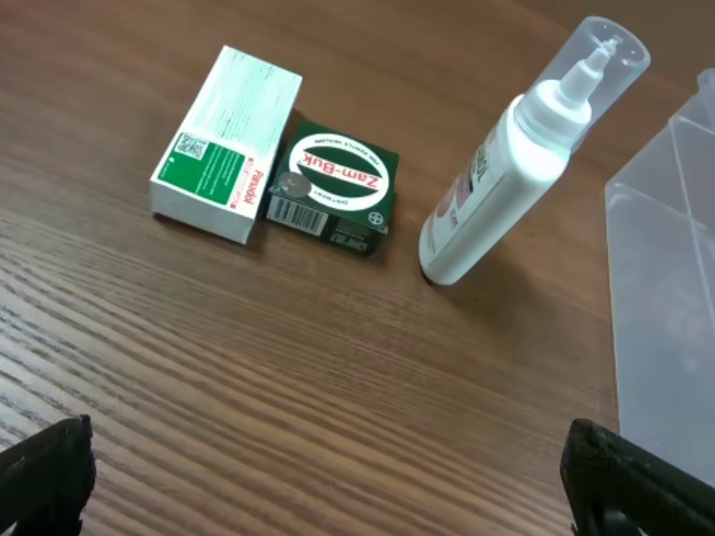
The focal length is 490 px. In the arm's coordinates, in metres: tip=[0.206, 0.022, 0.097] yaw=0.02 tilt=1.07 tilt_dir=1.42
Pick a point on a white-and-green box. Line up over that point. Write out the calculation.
White-and-green box: pixel (211, 175)
Going straight down, the gripper lands at: (238, 516)
Offset right in the picture ≈ -0.033 m
Offset up in the picture ≈ 0.145 m
Picture right, in the arm's axes = (cos(yaw), sin(yaw)) = (cos(0.02), sin(0.02)) = (1.000, 0.020)
Picture up, in the arm's axes = (-sin(yaw), cos(yaw)) = (-0.020, 1.000)
Move = offset right × picture right + offset up × picture up = -0.033 × (1.000, 0.020) + 0.145 × (-0.020, 1.000) = (-0.036, 0.144) m
Goal = tip + move = (0.206, 0.022) + (-0.036, 0.144) = (0.170, 0.166) m
Distance to move = √((-0.036)² + 0.144²) = 0.148 m
Lined up already (within 0.02 m)? 0.148 ≥ 0.02, so no
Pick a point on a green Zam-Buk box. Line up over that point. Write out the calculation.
Green Zam-Buk box: pixel (334, 182)
Going straight down, the gripper lands at: (238, 516)
Offset right in the picture ≈ 0.029 m
Offset up in the picture ≈ 0.158 m
Picture right, in the arm's axes = (cos(yaw), sin(yaw)) = (cos(0.02), sin(0.02)) = (1.000, 0.020)
Picture up, in the arm's axes = (-sin(yaw), cos(yaw)) = (-0.020, 1.000)
Move = offset right × picture right + offset up × picture up = 0.029 × (1.000, 0.020) + 0.158 × (-0.020, 1.000) = (0.026, 0.159) m
Goal = tip + move = (0.206, 0.022) + (0.026, 0.159) = (0.232, 0.181) m
Distance to move = √(0.026² + 0.159²) = 0.161 m
Lined up already (within 0.02 m)? 0.161 ≥ 0.02, so no
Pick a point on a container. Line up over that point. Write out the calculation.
Container: pixel (709, 194)
Going straight down, the gripper lands at: (238, 516)
Offset right in the picture ≈ 0.220 m
Offset up in the picture ≈ 0.154 m
Picture right, in the arm's axes = (cos(yaw), sin(yaw)) = (cos(0.02), sin(0.02)) = (1.000, 0.020)
Picture up, in the arm's axes = (-sin(yaw), cos(yaw)) = (-0.020, 1.000)
Move = offset right × picture right + offset up × picture up = 0.220 × (1.000, 0.020) + 0.154 × (-0.020, 1.000) = (0.217, 0.158) m
Goal = tip + move = (0.206, 0.022) + (0.217, 0.158) = (0.423, 0.180) m
Distance to move = √(0.217² + 0.158²) = 0.268 m
Lined up already (within 0.02 m)? 0.268 ≥ 0.02, so no
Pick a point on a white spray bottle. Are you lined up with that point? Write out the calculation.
White spray bottle: pixel (526, 151)
Going straight down, the gripper lands at: (238, 516)
Offset right in the picture ≈ 0.090 m
Offset up in the picture ≈ 0.129 m
Picture right, in the arm's axes = (cos(yaw), sin(yaw)) = (cos(0.02), sin(0.02)) = (1.000, 0.020)
Picture up, in the arm's axes = (-sin(yaw), cos(yaw)) = (-0.020, 1.000)
Move = offset right × picture right + offset up × picture up = 0.090 × (1.000, 0.020) + 0.129 × (-0.020, 1.000) = (0.087, 0.131) m
Goal = tip + move = (0.206, 0.022) + (0.087, 0.131) = (0.293, 0.153) m
Distance to move = √(0.087² + 0.131²) = 0.157 m
Lined up (within 0.02 m)? 0.157 ≥ 0.02, so no
